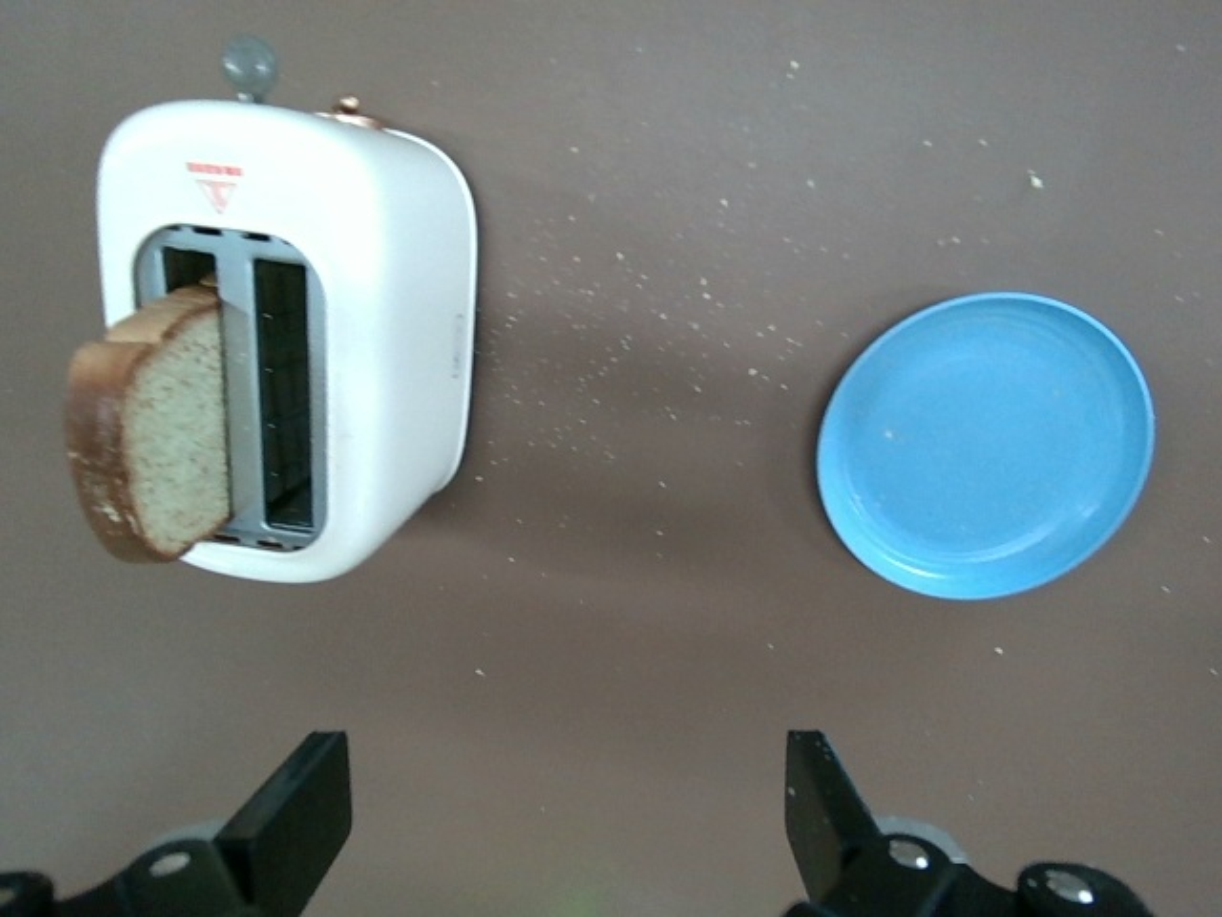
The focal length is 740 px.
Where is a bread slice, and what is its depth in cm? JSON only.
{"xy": [146, 386], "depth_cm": 28.4}
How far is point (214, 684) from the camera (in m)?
0.59
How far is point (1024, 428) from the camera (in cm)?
46.1
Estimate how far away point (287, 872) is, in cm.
12.2
